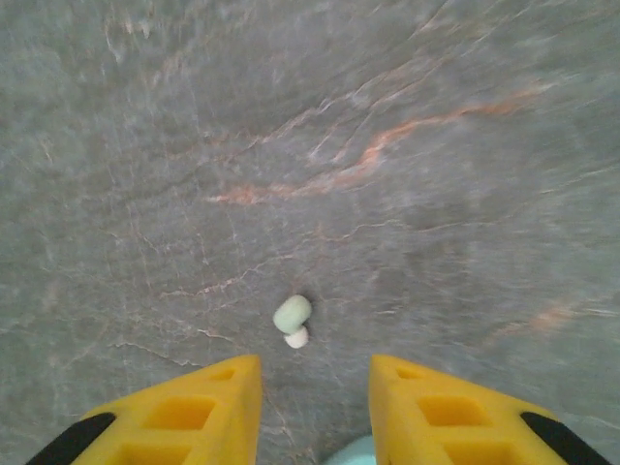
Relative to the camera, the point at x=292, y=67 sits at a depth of 205 mm.
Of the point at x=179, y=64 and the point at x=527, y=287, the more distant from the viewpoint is the point at x=179, y=64.
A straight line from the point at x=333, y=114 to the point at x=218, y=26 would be 89 mm long.
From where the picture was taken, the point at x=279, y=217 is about 209 mm away.
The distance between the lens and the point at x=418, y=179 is 187 mm.
